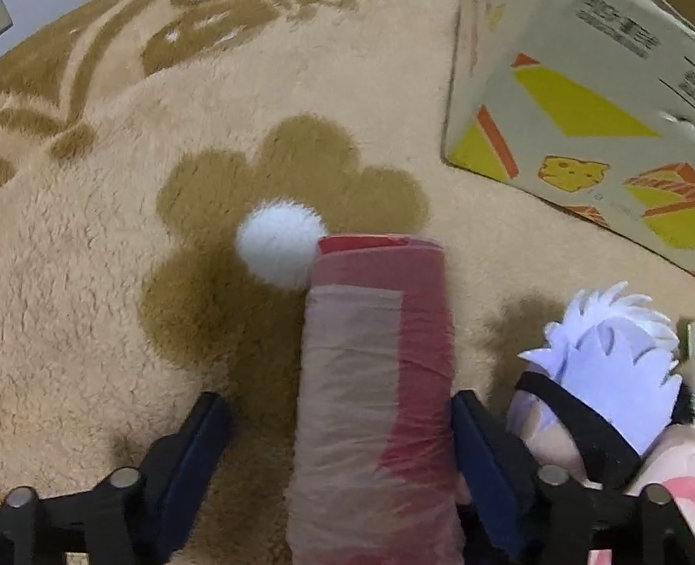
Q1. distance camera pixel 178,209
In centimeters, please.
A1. 13.6 cm or so.

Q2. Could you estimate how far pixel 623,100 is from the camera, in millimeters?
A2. It's 94 mm away.

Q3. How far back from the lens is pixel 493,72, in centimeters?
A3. Close to 10.8 cm.

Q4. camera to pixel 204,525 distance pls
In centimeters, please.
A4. It's 10.3 cm away.

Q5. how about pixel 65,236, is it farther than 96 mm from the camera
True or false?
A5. true

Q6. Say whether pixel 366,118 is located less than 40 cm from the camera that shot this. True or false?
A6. true

